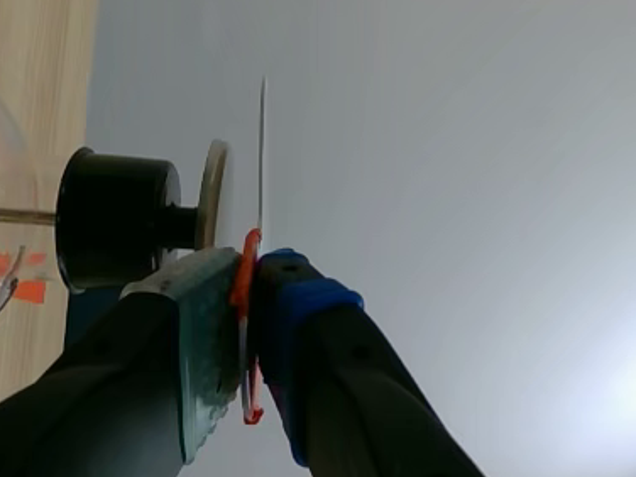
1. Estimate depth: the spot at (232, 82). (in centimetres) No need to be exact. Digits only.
107
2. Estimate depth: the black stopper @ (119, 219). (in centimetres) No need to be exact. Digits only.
17
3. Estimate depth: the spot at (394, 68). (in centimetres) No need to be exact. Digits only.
106
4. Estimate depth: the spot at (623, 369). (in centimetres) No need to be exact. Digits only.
164
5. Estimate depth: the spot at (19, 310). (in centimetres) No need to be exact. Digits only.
44
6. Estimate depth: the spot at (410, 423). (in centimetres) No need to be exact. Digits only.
8
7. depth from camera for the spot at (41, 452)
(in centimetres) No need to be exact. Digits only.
7
